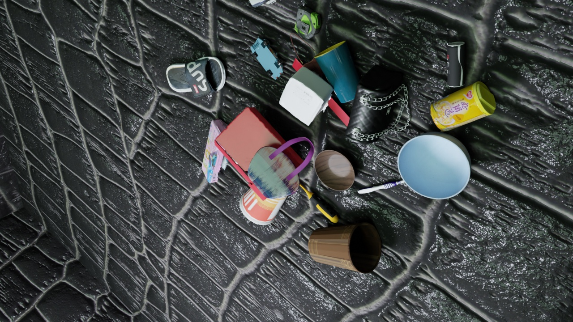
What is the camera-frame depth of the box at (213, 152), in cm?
134.3
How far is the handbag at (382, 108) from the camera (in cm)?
87.8
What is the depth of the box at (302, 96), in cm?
95.9
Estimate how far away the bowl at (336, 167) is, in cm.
107.8
